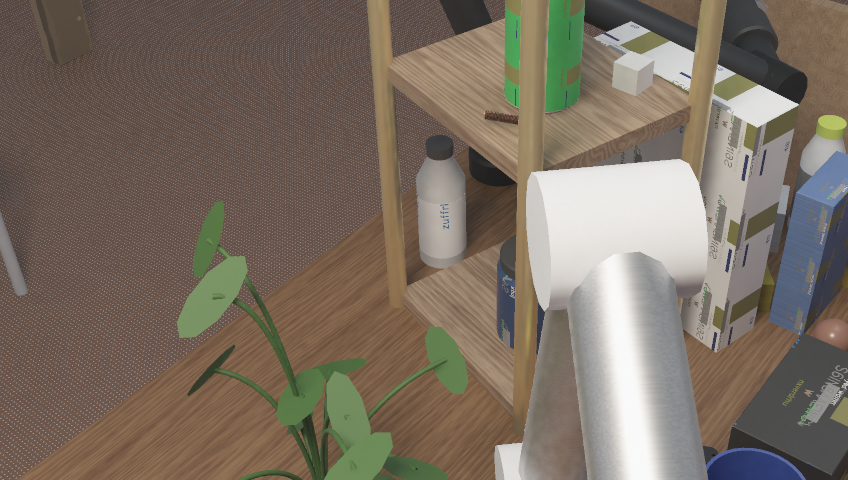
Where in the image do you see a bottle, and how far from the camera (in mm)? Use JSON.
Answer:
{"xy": [441, 205], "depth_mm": 1212}

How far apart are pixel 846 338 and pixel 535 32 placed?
529 mm

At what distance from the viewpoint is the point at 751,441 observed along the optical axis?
987mm

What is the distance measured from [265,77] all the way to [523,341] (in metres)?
2.42

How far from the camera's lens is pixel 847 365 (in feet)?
3.43

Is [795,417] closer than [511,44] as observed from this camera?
No

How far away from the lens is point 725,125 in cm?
100.3

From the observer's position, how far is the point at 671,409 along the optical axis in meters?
0.46

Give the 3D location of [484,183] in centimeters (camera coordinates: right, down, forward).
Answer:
(7.6, -7.1, 138.7)

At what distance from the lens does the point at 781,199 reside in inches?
49.38

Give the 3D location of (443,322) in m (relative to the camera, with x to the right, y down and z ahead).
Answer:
(0.021, 0.087, 1.174)

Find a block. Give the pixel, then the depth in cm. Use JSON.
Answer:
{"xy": [633, 73], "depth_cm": 96.3}

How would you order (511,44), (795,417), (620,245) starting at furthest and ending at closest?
(795,417)
(511,44)
(620,245)

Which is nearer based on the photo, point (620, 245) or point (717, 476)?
point (620, 245)

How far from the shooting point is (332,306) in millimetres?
1226

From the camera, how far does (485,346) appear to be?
1.14 metres

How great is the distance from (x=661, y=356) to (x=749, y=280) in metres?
0.68

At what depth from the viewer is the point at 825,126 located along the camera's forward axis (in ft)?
3.96

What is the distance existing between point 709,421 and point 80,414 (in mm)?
1538
